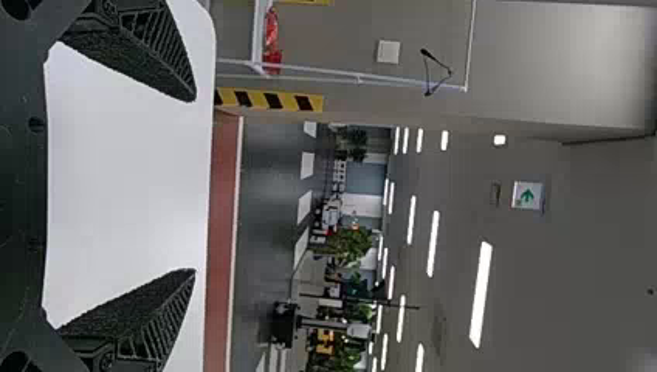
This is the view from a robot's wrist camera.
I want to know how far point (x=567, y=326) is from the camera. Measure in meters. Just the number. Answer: 2.45
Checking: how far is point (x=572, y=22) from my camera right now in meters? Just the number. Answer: 1.86
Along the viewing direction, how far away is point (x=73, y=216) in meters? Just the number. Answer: 0.27
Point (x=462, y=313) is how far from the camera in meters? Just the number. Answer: 4.59
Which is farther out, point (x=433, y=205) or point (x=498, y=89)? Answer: point (x=433, y=205)
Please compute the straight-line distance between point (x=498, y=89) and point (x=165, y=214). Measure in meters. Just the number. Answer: 2.00
